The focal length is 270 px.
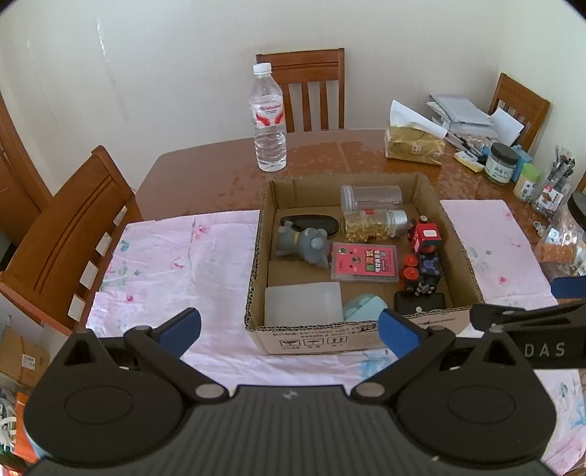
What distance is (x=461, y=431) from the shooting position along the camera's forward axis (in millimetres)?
39

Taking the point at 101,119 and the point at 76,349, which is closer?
the point at 76,349

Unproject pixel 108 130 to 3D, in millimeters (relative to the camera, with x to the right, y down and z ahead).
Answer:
(-991, -632, 1151)

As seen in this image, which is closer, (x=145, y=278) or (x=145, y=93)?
(x=145, y=278)

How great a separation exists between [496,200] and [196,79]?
48.96 inches

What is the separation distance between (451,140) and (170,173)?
0.713 metres

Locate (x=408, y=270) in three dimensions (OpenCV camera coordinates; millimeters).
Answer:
(139, 29, 298)

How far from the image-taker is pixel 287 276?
13.73 inches

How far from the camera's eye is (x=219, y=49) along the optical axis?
94.3 cm

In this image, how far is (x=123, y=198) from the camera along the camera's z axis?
54.7cm

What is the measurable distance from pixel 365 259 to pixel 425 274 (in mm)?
81

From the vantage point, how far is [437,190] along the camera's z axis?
468 millimetres

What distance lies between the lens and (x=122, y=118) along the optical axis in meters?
1.119

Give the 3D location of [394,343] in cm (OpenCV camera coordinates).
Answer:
(4.8, 4.5, 11.3)

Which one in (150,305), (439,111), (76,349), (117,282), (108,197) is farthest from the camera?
(439,111)

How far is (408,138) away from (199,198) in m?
0.447

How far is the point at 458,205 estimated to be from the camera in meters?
0.431

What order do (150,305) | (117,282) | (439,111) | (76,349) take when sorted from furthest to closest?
1. (439,111)
2. (117,282)
3. (150,305)
4. (76,349)

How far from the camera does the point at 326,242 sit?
1.129ft

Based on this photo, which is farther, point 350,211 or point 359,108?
point 359,108

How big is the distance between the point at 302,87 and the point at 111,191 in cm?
92.3

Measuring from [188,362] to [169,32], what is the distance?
1.284 meters

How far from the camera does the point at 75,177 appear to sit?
0.426 metres
